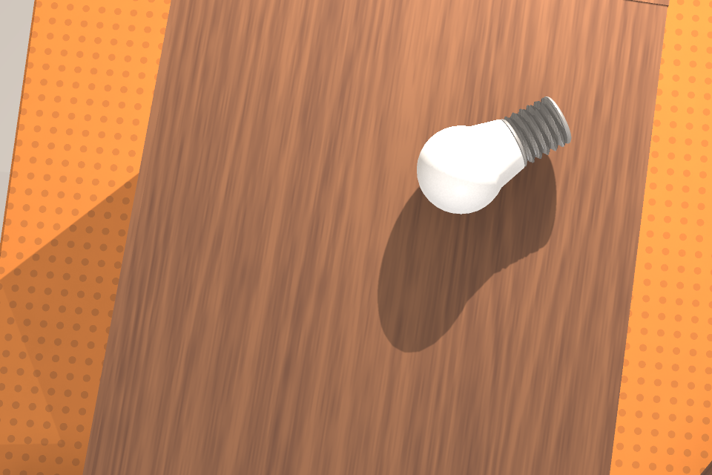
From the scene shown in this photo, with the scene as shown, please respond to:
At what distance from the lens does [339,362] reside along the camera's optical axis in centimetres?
78.2

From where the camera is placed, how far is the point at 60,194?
111.8 centimetres

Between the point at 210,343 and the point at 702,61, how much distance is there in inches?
19.64

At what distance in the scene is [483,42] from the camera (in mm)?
813

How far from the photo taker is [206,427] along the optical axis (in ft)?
2.54

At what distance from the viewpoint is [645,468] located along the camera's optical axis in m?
1.08

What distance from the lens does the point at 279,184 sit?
0.80 m

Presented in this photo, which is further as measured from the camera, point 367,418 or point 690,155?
point 690,155

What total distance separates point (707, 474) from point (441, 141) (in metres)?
0.39

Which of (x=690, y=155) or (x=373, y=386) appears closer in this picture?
(x=373, y=386)

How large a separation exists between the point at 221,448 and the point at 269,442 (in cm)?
2.3

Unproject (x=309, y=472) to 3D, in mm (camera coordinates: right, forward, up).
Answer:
(-22, 772, -110)

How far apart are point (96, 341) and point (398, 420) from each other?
1.233 feet

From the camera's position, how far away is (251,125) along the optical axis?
2.641 ft

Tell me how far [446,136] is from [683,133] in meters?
0.40

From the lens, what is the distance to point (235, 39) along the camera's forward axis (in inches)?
32.03

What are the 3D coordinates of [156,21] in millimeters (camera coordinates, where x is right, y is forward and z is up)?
(-138, 1143, 150)

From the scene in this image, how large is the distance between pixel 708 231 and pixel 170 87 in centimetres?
45.3

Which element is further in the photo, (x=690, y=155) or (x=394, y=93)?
(x=690, y=155)

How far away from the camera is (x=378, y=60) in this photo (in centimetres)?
81.1

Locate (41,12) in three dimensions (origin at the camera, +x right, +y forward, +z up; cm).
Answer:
(-21.8, 114.4, 15.6)
